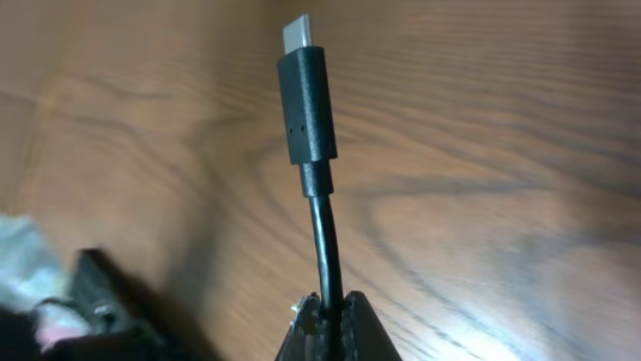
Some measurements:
farther from lens, the point at x=527, y=214 or the point at x=615, y=288 - the point at x=527, y=214
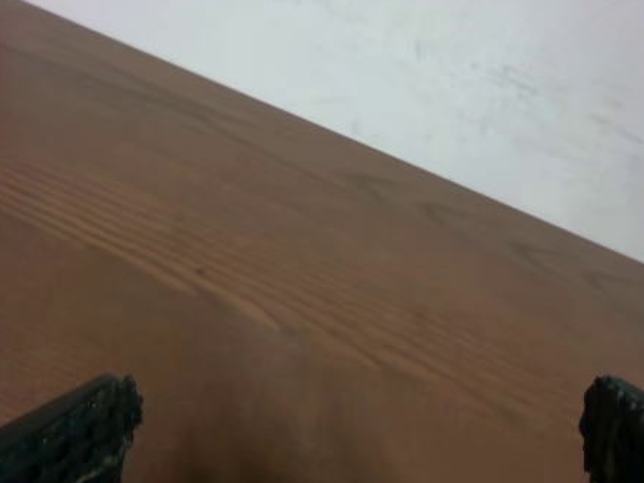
farther from lens, the point at x=309, y=145 or the point at x=218, y=340 - the point at x=309, y=145
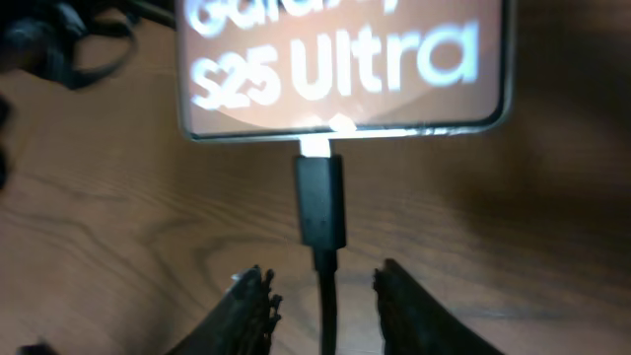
farther from lens, the point at x=616, y=229 or the point at x=228, y=190 - the point at x=228, y=190
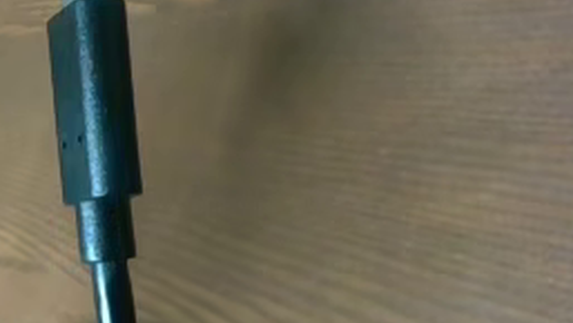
farther from lens, the point at x=308, y=301 or the point at x=197, y=132 - the point at x=197, y=132
